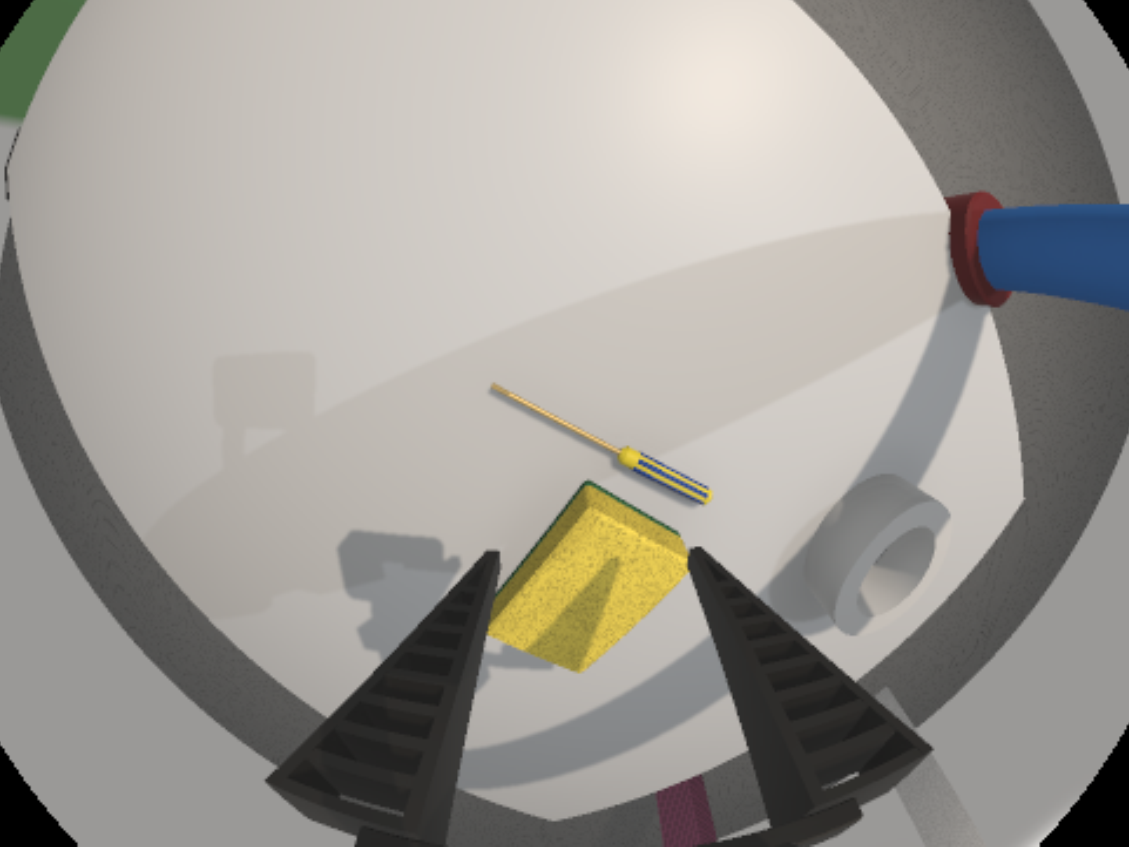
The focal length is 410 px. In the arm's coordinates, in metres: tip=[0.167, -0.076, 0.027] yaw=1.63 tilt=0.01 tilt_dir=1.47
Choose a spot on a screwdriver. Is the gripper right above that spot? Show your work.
Screwdriver: pixel (632, 458)
Where the gripper would land: (585, 467)
Offset right in the image ≈ 0.025 m
Offset up in the image ≈ 0.010 m
Image right, in the arm's axes = (cos(yaw), sin(yaw)) = (cos(1.63), sin(1.63)) = (-0.059, 0.998)
Image up, in the arm's axes = (-sin(yaw), cos(yaw)) = (-0.998, -0.059)
Move = offset right × image right + offset up × image up = 0.025 × (-0.059, 0.998) + 0.010 × (-0.998, -0.059) = (-0.011, 0.024) m
Target = tip + move = (0.167, -0.076) + (-0.011, 0.024) = (0.156, -0.052) m
Length of the move = √((-0.011)² + 0.024²) = 0.026 m
Lined up (within 0.02 m)? 0.026 ≥ 0.02, so no
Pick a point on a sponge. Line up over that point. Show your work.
Sponge: pixel (587, 580)
Where the gripper would land: (585, 467)
Offset right in the image ≈ 0.001 m
Offset up in the image ≈ -0.051 m
Image right, in the arm's axes = (cos(yaw), sin(yaw)) = (cos(1.63), sin(1.63)) = (-0.059, 0.998)
Image up, in the arm's axes = (-sin(yaw), cos(yaw)) = (-0.998, -0.059)
Move = offset right × image right + offset up × image up = 0.001 × (-0.059, 0.998) + (-0.051) × (-0.998, -0.059) = (0.051, 0.004) m
Target = tip + move = (0.167, -0.076) + (0.051, 0.004) = (0.218, -0.072) m
Length of the move = √(0.051² + 0.004²) = 0.051 m
Lined up before moving (within 0.02 m)? 0.051 ≥ 0.02, so no
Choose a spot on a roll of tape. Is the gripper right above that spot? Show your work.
Roll of tape: pixel (860, 543)
Where the gripper would land: (585, 467)
Offset right in the image ≈ 0.172 m
Offset up in the image ≈ -0.041 m
Image right, in the arm's axes = (cos(yaw), sin(yaw)) = (cos(1.63), sin(1.63)) = (-0.059, 0.998)
Image up, in the arm's axes = (-sin(yaw), cos(yaw)) = (-0.998, -0.059)
Move = offset right × image right + offset up × image up = 0.172 × (-0.059, 0.998) + (-0.041) × (-0.998, -0.059) = (0.031, 0.174) m
Target = tip + move = (0.167, -0.076) + (0.031, 0.174) = (0.198, 0.098) m
Length of the move = √(0.031² + 0.174²) = 0.177 m
Lined up (within 0.02 m)? 0.177 ≥ 0.02, so no
